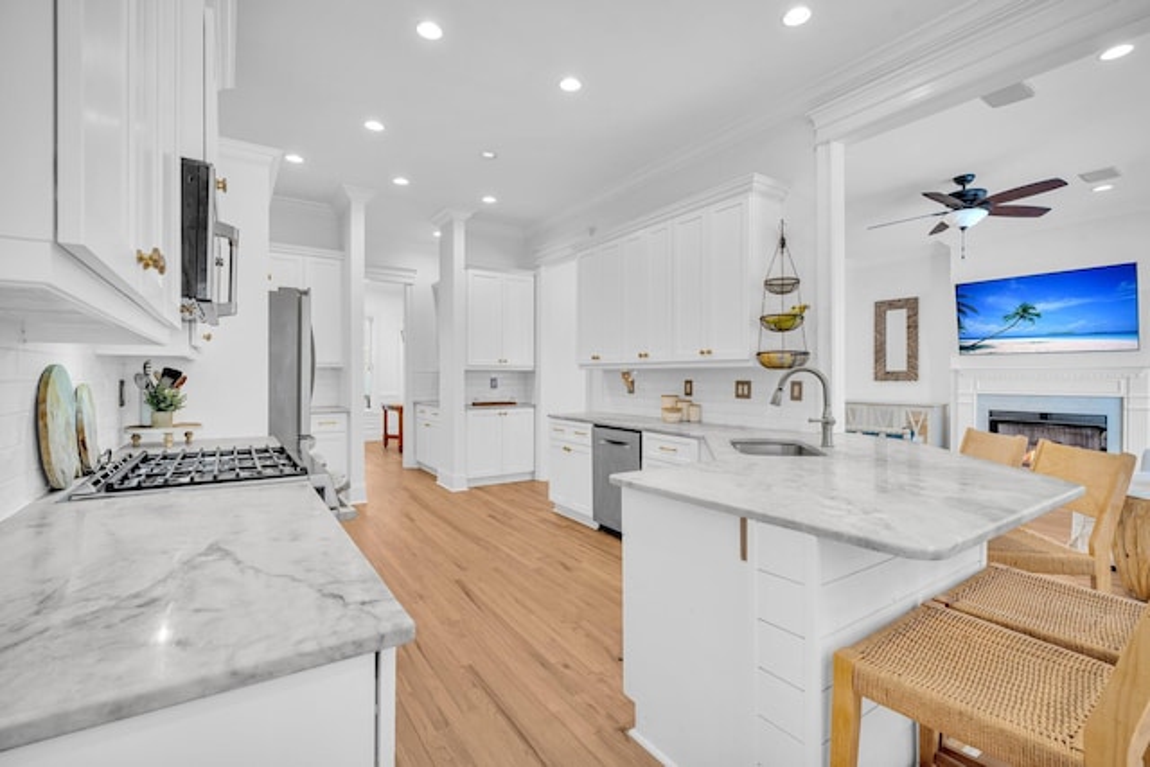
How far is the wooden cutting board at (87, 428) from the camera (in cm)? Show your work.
Edges: (82, 383), (90, 472)
True size: about 28.7 cm
Apparent size = sqrt((90 - 82)^2 + (472 - 383)^2) = 89 px
Focal length: about 540 px
Distance from the camera = focal length * true size / apparent size = 540 * 28.7 / 89 = 174.1 cm
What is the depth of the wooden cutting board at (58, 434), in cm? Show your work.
Edges: (51, 364), (60, 490)
True size: about 35.2 cm
Apparent size = sqrt((60 - 51)^2 + (490 - 364)^2) = 126 px
Distance from the camera = focal length * true size / apparent size = 540 * 35.2 / 126 = 150.9 cm
